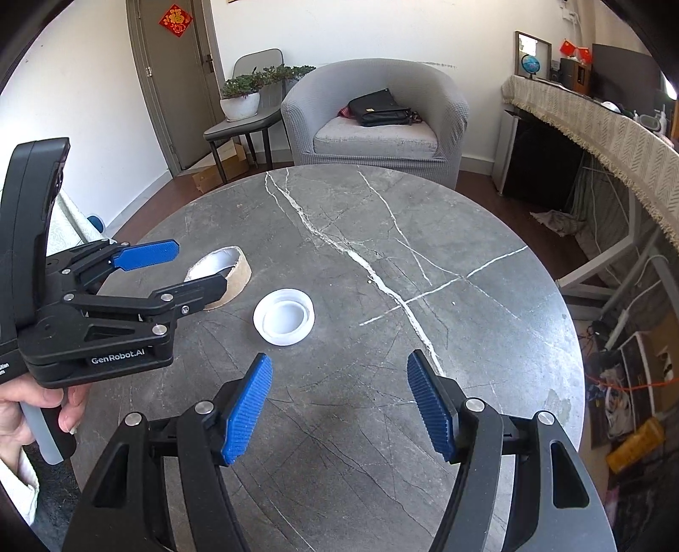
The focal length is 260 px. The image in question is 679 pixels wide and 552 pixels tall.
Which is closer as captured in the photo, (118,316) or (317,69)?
(118,316)

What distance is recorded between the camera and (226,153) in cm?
203.9

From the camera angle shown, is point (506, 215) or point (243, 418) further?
point (506, 215)

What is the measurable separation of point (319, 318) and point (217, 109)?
293.9 centimetres

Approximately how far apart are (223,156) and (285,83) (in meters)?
1.160

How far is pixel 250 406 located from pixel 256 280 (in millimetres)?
133

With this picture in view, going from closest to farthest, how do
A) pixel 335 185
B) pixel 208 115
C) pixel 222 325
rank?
pixel 222 325, pixel 335 185, pixel 208 115

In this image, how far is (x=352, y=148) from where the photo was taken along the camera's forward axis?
0.887m

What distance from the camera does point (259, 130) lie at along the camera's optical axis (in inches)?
41.47

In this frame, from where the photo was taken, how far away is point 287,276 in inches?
8.02

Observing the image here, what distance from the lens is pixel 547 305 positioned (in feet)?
0.519

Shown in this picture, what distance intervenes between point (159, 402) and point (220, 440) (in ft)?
0.408

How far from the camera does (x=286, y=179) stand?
12.53 inches

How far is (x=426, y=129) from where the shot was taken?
2.907 ft

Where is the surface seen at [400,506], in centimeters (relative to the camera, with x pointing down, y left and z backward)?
(11.1, -3.1, -9.3)

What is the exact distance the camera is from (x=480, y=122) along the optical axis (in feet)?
3.653

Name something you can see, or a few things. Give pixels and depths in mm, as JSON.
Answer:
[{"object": "white lid", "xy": [283, 316], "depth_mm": 175}]

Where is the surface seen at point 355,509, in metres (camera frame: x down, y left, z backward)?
(0.112, -0.008, -0.095)
